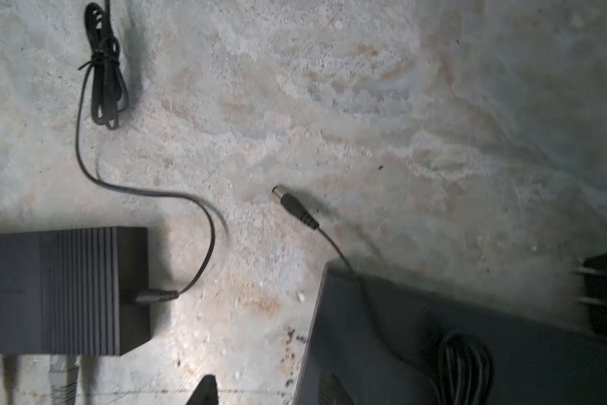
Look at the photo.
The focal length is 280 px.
<question>To retreat from the flat black switch box near <506, 372>, should a gripper at the image's centre head left or right in the picture?</question>
<answer>Left.</answer>
<question>In a list sorted by decreasing x-coordinate, would an object exactly at the image centre come after or before the flat black switch box near <506, 372>?</question>
<answer>After.</answer>
